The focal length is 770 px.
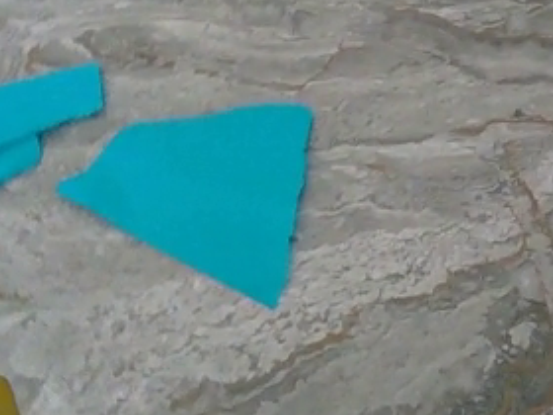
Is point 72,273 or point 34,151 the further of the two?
point 34,151

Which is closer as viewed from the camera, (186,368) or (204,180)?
(186,368)

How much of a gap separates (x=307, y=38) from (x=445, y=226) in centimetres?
9.4

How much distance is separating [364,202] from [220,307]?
0.175 ft

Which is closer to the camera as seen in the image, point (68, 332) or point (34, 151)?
point (68, 332)

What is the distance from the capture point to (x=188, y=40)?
0.29 meters

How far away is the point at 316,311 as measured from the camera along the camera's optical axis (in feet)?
0.72

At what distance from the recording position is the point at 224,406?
8.22 inches

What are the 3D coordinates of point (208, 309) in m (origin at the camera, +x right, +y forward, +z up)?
(-0.018, 0.225, -0.028)

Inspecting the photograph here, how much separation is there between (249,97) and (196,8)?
0.05 m

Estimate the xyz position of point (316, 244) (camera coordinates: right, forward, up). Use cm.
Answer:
(1.2, 23.2, -1.1)

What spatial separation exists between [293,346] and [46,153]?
10.7 centimetres

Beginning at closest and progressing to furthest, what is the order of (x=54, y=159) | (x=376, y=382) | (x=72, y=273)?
(x=376, y=382), (x=72, y=273), (x=54, y=159)

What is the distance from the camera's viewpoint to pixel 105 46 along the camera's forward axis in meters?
0.29

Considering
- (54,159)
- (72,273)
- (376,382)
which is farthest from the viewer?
(54,159)

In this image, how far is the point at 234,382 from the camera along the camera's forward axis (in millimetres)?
212

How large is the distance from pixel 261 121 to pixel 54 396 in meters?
0.10

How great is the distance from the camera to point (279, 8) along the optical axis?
29.2cm

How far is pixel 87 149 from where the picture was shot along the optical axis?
10.30 inches

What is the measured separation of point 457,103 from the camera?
0.26 metres

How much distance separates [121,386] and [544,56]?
176 mm

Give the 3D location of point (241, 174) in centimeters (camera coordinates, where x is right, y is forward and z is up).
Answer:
(-1.0, 24.7, 1.1)

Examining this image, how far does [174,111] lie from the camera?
267 millimetres
